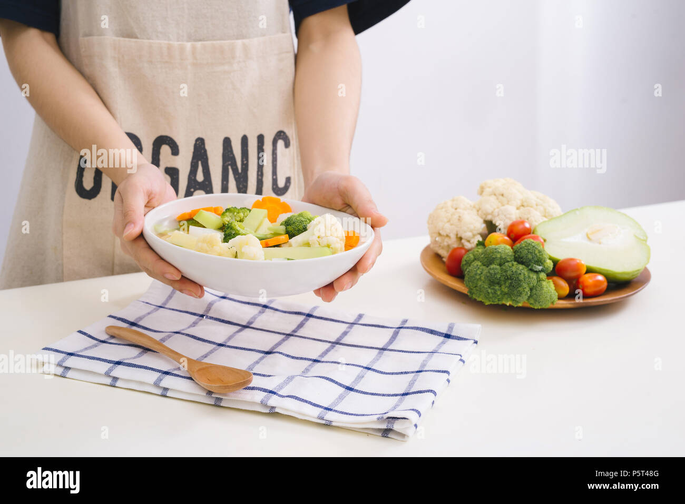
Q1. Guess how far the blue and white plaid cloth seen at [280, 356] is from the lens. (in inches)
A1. 37.5 in

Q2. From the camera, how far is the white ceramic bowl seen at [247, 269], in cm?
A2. 88.6 cm

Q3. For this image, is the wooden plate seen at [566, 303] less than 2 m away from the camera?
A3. yes

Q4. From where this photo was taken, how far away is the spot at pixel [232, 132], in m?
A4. 1.297 m

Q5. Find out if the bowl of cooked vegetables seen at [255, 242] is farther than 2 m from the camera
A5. no

